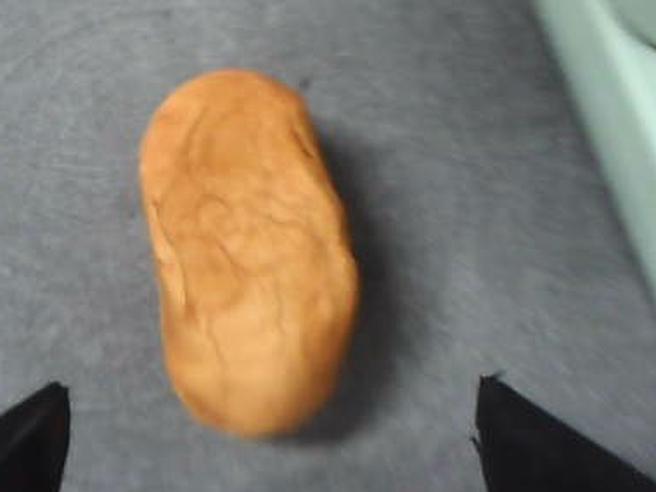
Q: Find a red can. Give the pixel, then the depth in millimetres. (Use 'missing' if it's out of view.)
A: missing
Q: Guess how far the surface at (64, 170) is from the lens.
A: ~228 millimetres
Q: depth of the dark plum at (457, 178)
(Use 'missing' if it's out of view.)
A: missing
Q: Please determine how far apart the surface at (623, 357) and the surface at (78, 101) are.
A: ~174 millimetres
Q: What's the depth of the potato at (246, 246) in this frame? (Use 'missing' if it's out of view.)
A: ~179 millimetres
